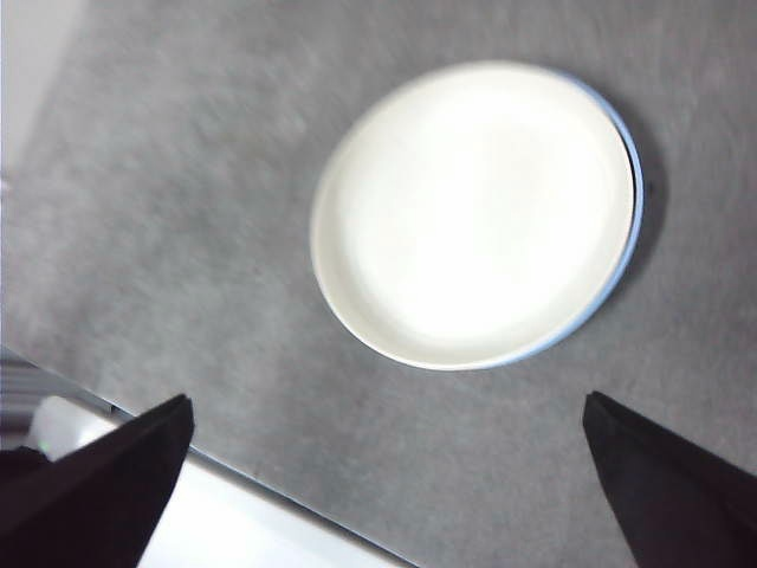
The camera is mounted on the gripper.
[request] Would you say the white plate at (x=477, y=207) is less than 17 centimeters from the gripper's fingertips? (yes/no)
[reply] No.
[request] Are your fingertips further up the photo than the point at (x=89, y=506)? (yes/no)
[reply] Yes.
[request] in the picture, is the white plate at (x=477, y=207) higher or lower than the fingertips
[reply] Higher.
